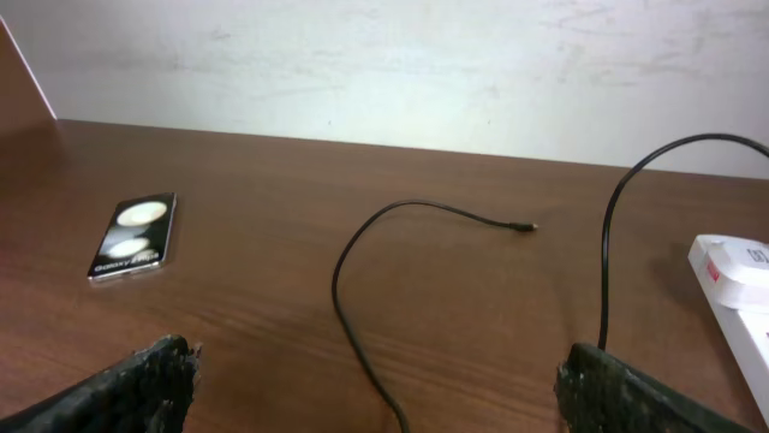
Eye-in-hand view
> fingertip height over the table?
around 16.4cm
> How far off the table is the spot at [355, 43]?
around 16.0cm
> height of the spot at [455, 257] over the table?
around 0.0cm
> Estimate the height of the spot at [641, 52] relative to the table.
around 15.1cm
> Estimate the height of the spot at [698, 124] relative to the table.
around 6.5cm
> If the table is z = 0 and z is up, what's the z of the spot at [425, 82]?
around 10.6cm
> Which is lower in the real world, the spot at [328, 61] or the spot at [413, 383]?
the spot at [413, 383]
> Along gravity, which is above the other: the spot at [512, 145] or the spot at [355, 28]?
the spot at [355, 28]
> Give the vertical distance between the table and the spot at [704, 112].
around 8.1cm
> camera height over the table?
around 24.3cm
